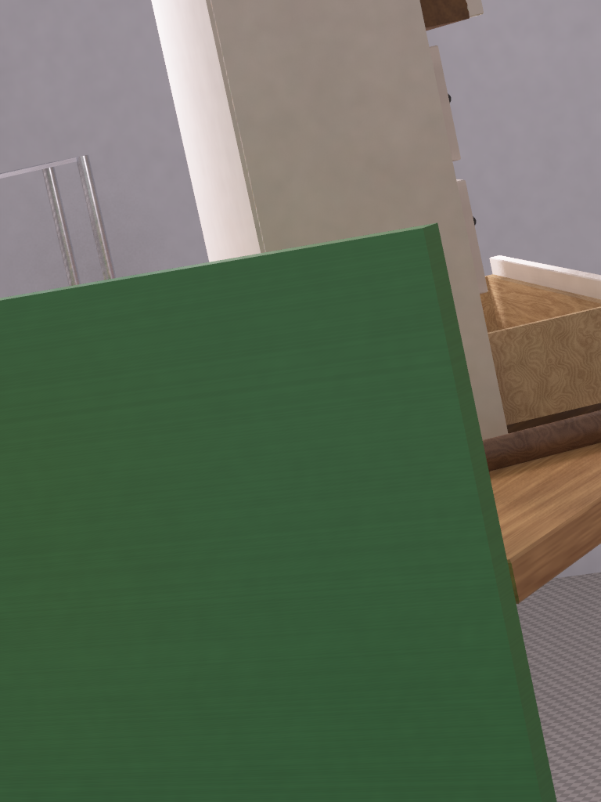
Prompt: Which is closest to the camera between the surface at (197, 131) and the surface at (595, 424)?
Response: The surface at (595, 424).

Prompt: I want to know how far the surface at (156, 39) is from the camera. Answer in cm. No need to be exact. Don't use digits.
Response: Five hundred one centimetres.

Prompt: Report the depth value at the surface at (468, 158). Answer in cm. No need to be exact. Don't use digits.
Response: Four hundred eighty-five centimetres.

Prompt: Tell me how far into the scene the surface at (71, 641) sits, measured from the camera. Answer in cm. No need to be exact. Don't use digits.
Response: One hundred fifty-five centimetres.

